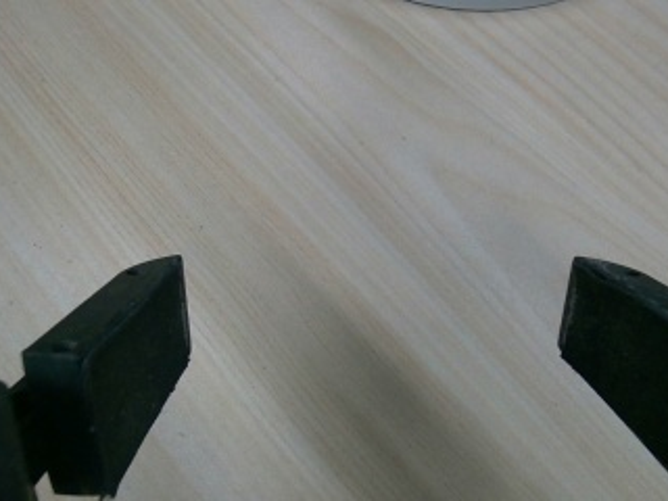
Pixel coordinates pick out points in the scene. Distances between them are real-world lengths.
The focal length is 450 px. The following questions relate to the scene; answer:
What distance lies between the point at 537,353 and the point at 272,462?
0.10m

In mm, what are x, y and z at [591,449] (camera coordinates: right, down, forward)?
(84, 65, 146)

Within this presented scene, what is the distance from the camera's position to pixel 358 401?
14.9cm

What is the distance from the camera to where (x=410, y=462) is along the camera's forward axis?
145 mm

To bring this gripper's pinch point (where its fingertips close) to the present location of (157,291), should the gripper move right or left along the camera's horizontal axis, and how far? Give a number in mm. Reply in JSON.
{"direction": "left", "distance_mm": 41}

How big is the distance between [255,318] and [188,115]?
0.269 ft

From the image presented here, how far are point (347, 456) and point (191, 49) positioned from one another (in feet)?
0.53

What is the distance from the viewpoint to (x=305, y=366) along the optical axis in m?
0.15

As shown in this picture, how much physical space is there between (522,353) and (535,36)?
126mm

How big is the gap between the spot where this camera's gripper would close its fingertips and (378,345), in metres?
0.05

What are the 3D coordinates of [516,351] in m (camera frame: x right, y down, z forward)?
(0.062, 0.034, 0.153)

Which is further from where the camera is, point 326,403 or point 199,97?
point 199,97

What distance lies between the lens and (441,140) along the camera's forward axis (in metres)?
0.17

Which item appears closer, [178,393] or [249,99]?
[178,393]

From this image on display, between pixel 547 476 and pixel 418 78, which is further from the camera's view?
pixel 418 78

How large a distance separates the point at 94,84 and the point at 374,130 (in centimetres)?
11.1

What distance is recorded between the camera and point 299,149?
0.17 m

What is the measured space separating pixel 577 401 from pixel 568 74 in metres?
0.12

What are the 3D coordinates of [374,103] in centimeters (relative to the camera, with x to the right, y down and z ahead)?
(1.6, -5.7, 17.5)

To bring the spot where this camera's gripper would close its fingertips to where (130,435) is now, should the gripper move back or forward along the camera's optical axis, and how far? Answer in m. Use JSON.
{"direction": "back", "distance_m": 0.039}

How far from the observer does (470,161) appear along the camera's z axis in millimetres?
169

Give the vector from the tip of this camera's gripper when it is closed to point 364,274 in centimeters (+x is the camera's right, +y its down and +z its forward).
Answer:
(0.2, 0.0, 4.7)

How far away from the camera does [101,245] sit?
0.16 m

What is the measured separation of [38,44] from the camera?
0.18 m

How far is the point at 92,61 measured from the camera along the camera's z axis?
179 mm
